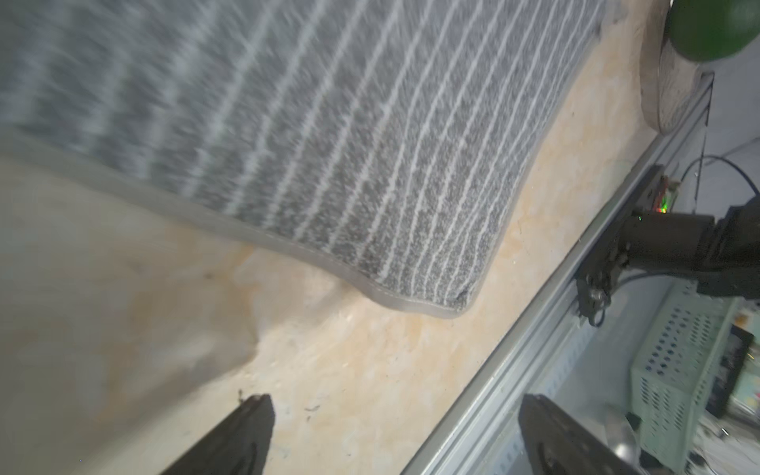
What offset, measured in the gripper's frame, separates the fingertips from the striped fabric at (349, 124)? left: 0.012 m, up: 0.080 m and forward: 0.041 m
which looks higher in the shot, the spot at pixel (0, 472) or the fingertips the fingertips
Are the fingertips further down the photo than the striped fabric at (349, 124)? yes
